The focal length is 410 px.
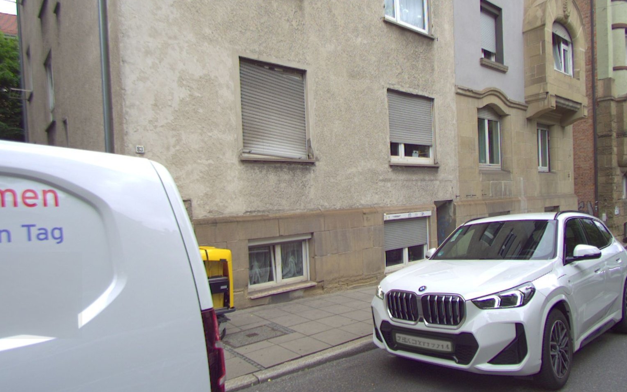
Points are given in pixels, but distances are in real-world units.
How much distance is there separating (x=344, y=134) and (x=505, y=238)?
3.81 metres

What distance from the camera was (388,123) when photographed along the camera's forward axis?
9343 mm

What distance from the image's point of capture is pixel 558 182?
15577mm

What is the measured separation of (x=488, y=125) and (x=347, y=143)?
6540 mm

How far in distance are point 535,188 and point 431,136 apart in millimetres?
6158

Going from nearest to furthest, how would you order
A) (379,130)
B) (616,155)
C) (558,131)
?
1. (379,130)
2. (558,131)
3. (616,155)

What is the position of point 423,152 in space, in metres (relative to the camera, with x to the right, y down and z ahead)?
(2.93, -1.09, 10.85)

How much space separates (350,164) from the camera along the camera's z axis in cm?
853

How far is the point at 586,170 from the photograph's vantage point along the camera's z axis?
20.9 metres

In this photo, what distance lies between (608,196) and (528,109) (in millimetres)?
9836

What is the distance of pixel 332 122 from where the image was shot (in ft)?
27.1

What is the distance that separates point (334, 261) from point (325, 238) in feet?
1.67

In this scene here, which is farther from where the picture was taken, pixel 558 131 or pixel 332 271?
pixel 558 131

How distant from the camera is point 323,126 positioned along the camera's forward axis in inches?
319

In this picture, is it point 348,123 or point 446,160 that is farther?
point 446,160

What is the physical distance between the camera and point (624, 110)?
20283 mm

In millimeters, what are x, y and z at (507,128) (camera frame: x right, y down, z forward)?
(6288, -2078, 13300)

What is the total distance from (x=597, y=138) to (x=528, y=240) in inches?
715

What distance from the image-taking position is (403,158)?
9887mm

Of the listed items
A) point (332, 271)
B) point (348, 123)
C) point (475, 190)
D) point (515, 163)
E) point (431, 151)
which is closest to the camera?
point (332, 271)

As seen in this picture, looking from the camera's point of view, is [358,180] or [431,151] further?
[431,151]

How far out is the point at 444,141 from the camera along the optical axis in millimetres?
10777

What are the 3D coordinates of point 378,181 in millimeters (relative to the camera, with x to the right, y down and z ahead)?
(1474, -310, 9097)
